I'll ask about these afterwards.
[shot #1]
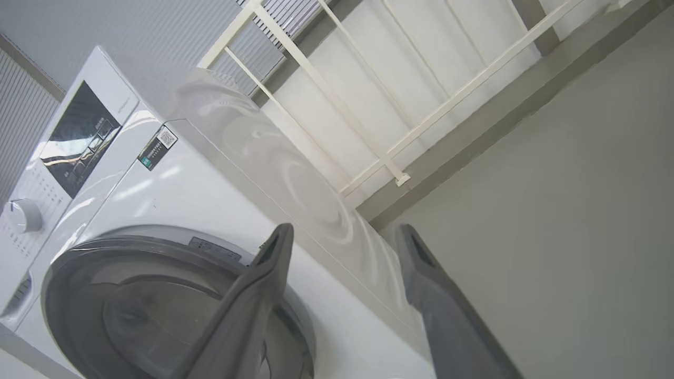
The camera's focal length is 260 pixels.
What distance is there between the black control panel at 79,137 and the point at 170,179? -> Around 5.8 in.
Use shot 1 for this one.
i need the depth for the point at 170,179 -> Around 13.7 in.
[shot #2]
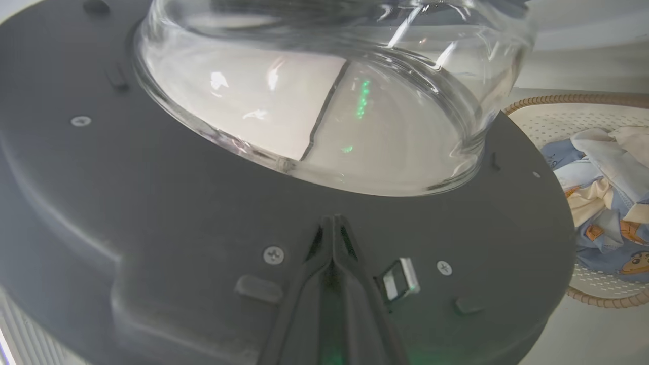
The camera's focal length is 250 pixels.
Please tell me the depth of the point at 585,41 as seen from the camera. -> Around 10.4 in.
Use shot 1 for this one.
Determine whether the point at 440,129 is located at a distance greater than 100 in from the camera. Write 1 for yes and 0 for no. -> 0
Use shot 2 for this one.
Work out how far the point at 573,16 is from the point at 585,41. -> Around 1.9 in.
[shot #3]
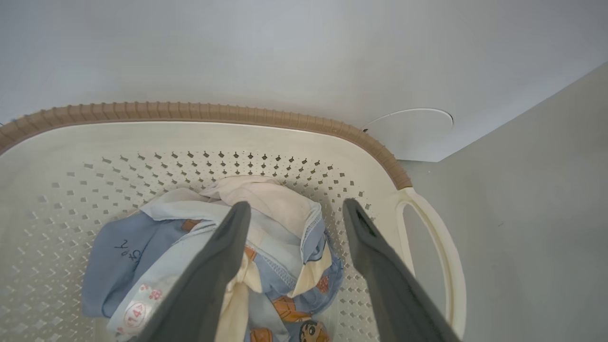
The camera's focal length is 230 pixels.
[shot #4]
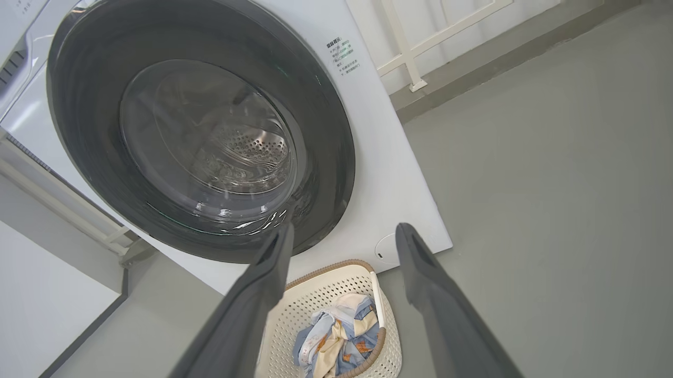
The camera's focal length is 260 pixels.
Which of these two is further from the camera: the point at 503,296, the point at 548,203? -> The point at 548,203.
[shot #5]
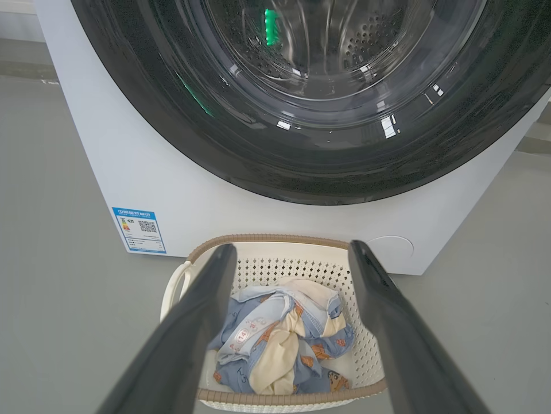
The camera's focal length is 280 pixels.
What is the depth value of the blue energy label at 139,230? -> Around 19.4 in.
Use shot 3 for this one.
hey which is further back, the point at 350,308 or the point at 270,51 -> The point at 350,308.
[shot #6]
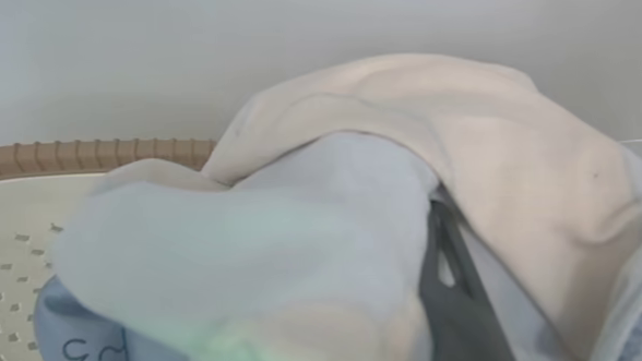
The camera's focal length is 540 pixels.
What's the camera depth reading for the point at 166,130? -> Around 10.3 in.
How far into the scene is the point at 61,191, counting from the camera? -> Around 8.7 in.
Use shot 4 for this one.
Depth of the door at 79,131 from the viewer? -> Around 15.2 in.
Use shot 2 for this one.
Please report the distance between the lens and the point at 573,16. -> Around 9.5 in.
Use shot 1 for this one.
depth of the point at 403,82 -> Around 42.4 in.
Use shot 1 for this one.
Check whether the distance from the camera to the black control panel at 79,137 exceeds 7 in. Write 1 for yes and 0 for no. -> 1
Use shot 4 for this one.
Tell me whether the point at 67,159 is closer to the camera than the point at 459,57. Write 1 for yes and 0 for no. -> 1
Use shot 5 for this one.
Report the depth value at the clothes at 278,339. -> Around 15.4 in.
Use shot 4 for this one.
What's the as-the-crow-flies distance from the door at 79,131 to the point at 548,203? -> Around 34.0 in.
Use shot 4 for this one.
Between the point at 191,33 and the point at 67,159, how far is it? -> Around 13.6 in.
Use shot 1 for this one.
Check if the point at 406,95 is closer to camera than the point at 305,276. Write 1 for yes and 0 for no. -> 0
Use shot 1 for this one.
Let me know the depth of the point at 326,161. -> Around 46.6 in.
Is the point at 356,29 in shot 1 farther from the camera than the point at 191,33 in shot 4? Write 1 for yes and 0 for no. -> 1
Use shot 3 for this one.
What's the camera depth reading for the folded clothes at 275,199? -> Around 8.8 in.
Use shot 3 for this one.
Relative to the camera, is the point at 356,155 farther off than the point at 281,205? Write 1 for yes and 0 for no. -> 0
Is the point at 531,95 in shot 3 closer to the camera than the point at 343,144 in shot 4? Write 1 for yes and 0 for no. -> 1
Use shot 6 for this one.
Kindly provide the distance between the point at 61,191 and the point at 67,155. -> Around 0.7 in.
